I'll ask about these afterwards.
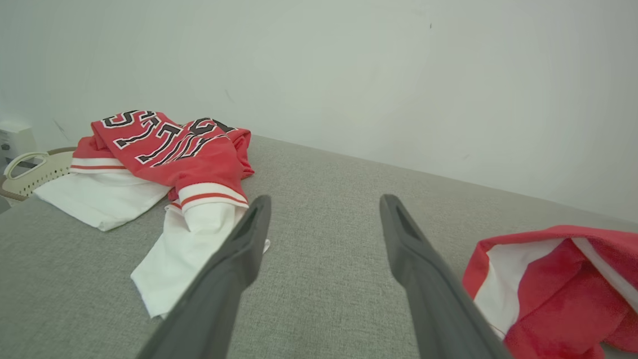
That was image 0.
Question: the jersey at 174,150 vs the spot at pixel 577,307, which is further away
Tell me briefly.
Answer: That would be the jersey at 174,150.

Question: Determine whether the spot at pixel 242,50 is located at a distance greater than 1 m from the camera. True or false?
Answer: False.

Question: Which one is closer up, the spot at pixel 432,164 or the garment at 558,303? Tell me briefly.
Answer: the garment at 558,303

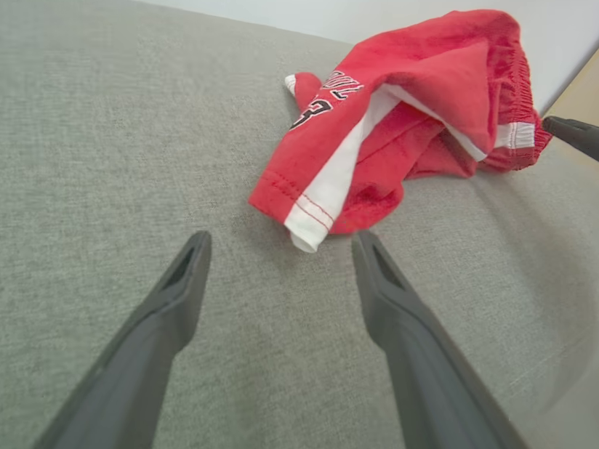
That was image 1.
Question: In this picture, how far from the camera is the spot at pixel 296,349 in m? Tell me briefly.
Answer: The camera is 0.130 m from the spot at pixel 296,349.

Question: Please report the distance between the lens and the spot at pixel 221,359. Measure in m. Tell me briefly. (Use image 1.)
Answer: Maybe 0.116 m.

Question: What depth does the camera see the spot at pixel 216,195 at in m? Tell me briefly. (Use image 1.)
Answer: I'd estimate 0.167 m.

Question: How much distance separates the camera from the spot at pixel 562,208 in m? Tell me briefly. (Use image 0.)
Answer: Around 0.430 m.

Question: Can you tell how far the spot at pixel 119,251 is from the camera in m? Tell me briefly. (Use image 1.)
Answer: 0.128 m, roughly.

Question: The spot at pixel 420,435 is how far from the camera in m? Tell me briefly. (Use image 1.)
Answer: It's 0.063 m away.

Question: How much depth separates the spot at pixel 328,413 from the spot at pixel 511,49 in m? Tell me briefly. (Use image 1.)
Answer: Roughly 0.155 m.

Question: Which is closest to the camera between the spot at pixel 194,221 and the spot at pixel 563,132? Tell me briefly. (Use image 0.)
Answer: Closer: the spot at pixel 194,221

